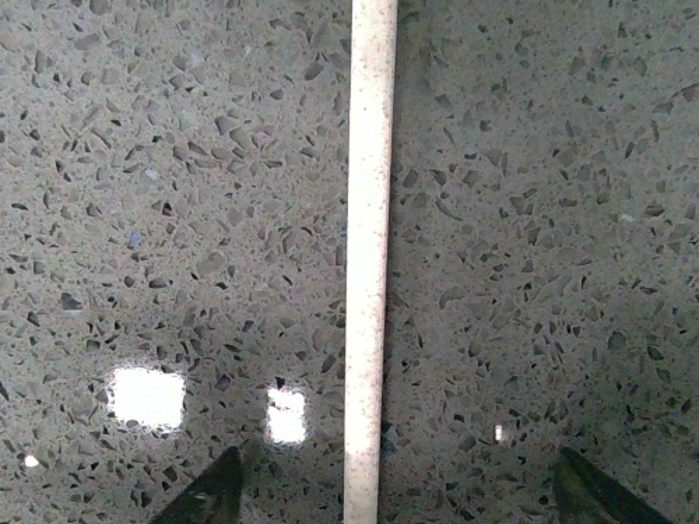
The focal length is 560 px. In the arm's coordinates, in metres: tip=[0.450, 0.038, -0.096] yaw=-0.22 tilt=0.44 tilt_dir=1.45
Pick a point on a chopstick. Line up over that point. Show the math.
Chopstick: pixel (368, 333)
Going straight down, the gripper lands at: (385, 463)
Gap right in the image ~ -0.003 m
Gap up in the image ~ 0.024 m
Image right, in the arm's axes = (cos(yaw), sin(yaw)) = (cos(-0.22), sin(-0.22)) = (0.976, -0.218)
Image up, in the arm's axes = (-sin(yaw), cos(yaw)) = (0.218, 0.976)
Move = gap right * image right + gap up * image up = -0.003 * (0.976, -0.218) + 0.024 * (0.218, 0.976) = (0.002, 0.024) m
Goal = tip + move = (0.450, 0.038) + (0.002, 0.024) = (0.452, 0.062) m
Length of the move = sqrt(0.002**2 + 0.024**2) = 0.024 m
Lined up to begin with (within 0.02 m)? 0.024 >= 0.02, so no
